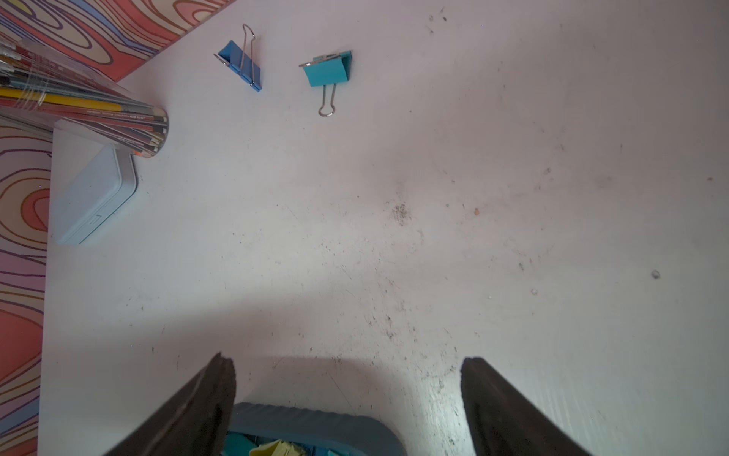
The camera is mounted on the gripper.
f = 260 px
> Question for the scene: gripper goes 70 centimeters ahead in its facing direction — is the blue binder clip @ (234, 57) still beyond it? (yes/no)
no
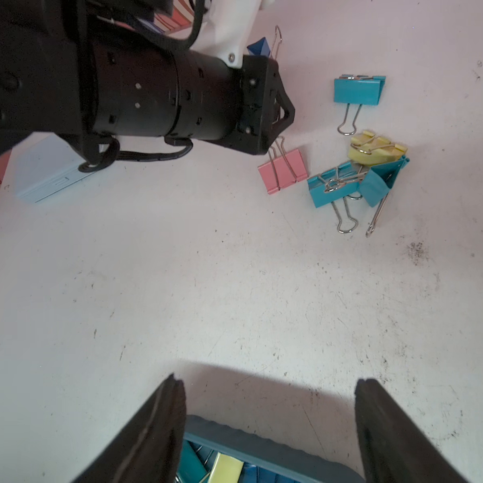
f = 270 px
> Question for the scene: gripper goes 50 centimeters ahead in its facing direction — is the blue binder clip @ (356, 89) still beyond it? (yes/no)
no
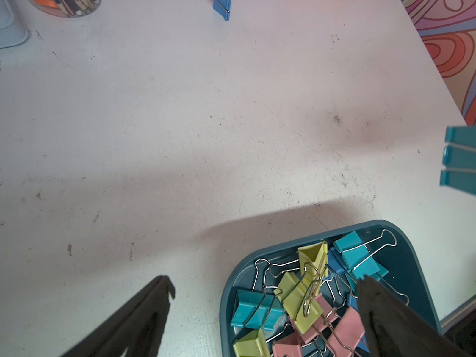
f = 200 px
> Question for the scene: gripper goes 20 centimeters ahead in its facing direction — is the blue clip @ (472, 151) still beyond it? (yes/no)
no
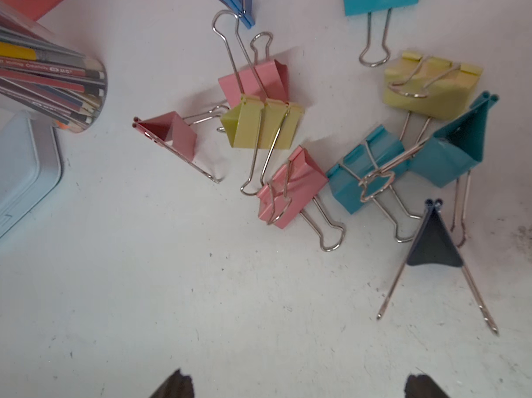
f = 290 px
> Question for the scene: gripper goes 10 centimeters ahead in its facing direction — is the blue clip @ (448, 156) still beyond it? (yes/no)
no
